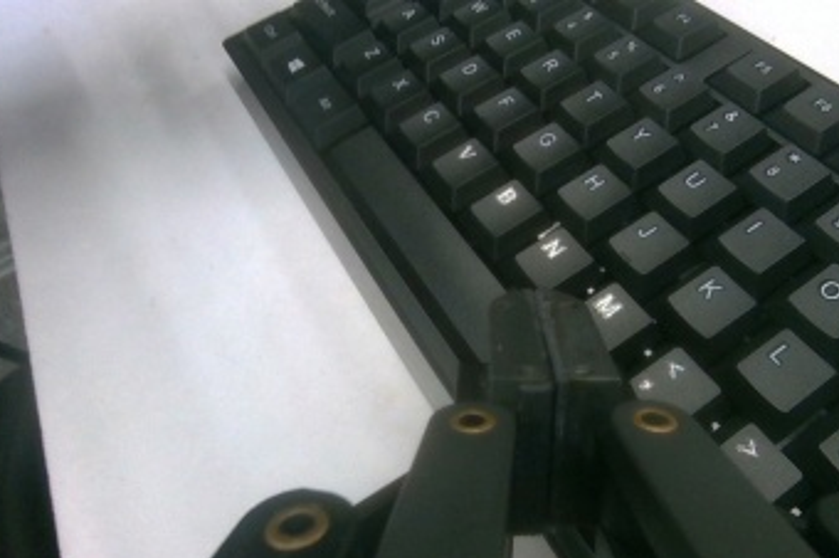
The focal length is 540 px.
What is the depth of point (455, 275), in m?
0.124
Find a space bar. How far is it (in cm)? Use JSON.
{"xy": [452, 280], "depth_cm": 12.4}
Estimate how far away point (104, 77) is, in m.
0.210
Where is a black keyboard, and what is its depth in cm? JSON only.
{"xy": [586, 149], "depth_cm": 13.9}
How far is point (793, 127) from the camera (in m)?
0.132
